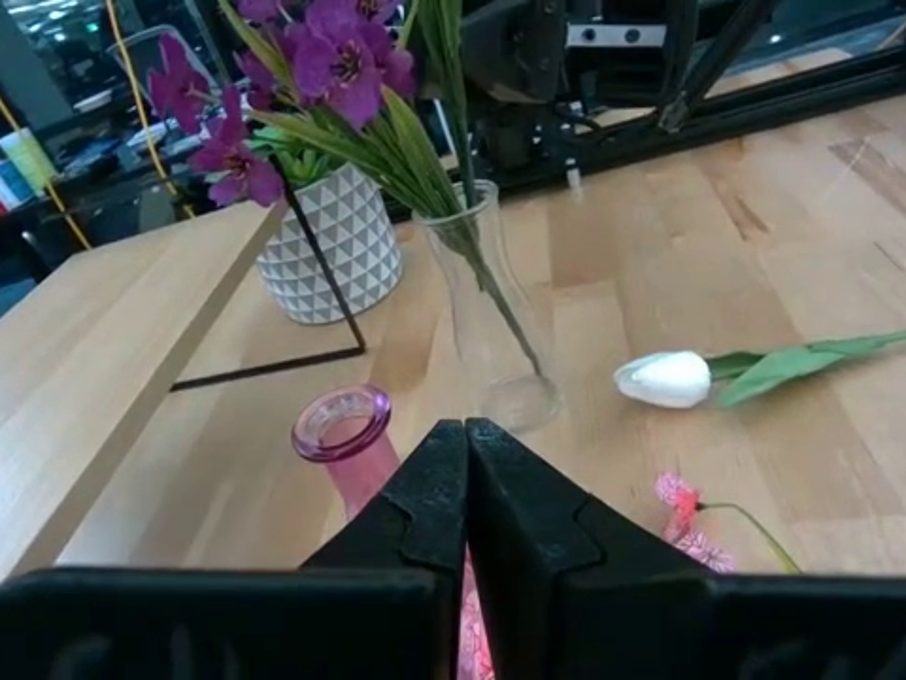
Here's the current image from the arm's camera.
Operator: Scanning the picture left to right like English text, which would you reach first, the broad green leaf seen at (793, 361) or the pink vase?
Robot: The pink vase.
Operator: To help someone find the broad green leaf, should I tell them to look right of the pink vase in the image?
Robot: Yes.
